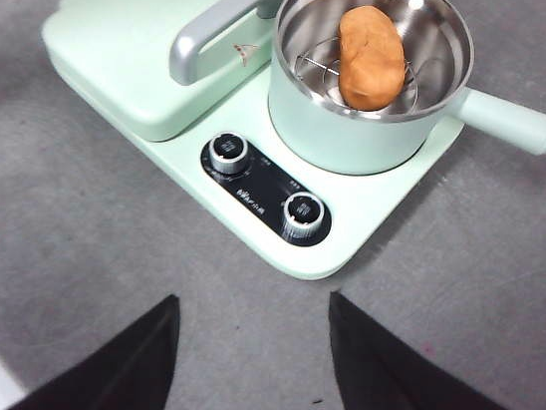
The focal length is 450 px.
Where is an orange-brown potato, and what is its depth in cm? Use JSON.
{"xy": [371, 55], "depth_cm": 34.5}
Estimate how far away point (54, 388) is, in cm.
7.7
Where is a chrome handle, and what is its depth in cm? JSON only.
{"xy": [215, 24], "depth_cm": 37.2}
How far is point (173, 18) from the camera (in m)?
0.426
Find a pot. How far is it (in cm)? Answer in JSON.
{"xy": [351, 124], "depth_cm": 33.4}
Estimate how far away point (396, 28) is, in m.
0.388
